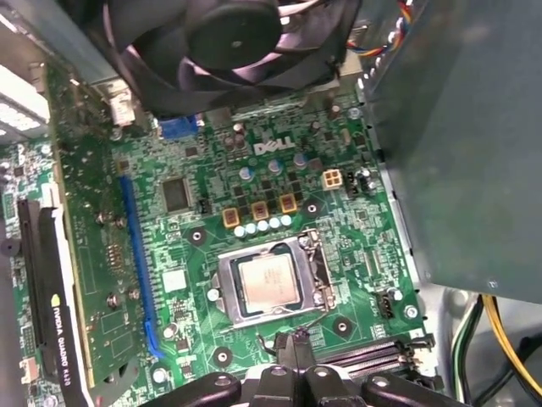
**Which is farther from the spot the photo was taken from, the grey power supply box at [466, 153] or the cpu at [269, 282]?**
cpu

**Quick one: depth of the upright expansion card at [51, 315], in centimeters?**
13.8

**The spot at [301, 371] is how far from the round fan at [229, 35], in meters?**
0.121

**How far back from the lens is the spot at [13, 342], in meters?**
0.202

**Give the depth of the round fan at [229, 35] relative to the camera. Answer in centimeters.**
12.1

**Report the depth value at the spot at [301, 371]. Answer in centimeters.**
11.2

